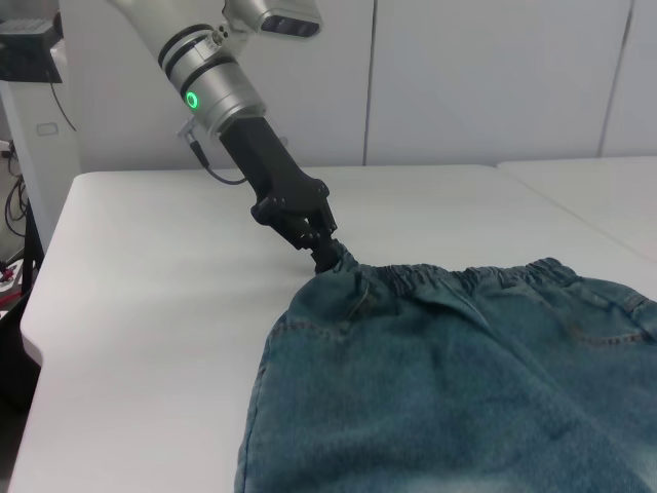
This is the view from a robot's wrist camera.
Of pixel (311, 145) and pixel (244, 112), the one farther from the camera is pixel (311, 145).
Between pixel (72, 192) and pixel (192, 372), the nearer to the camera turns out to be pixel (192, 372).
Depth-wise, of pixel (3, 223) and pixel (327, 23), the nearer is pixel (327, 23).
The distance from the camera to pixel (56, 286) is 0.54 m.
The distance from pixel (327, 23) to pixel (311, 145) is 0.16 m.
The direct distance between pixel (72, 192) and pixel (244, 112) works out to 0.36 m.
